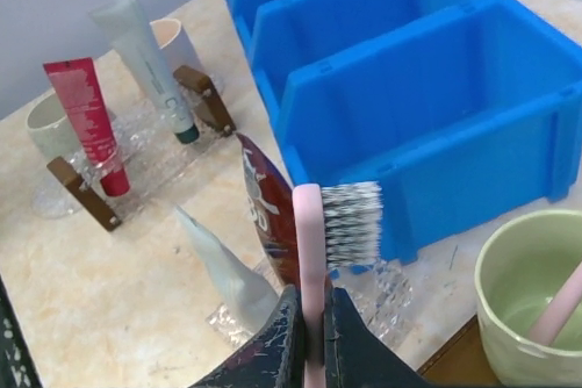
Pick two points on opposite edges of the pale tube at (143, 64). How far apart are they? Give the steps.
Physical size ≈ 16.3 cm
Endpoints: (111, 0), (182, 143)
Apparent size = sqrt((182 - 111)^2 + (143 - 0)^2) = 160 px
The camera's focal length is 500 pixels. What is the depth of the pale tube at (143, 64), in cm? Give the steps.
Depth = focal length * physical size / apparent size = 500 * 16.3 / 160 = 50.9 cm
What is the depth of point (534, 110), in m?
0.336
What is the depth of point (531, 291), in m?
0.321
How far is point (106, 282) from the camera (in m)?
0.502
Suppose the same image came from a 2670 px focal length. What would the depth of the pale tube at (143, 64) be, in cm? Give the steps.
Depth = focal length * physical size / apparent size = 2670 * 16.3 / 160 = 272.0 cm
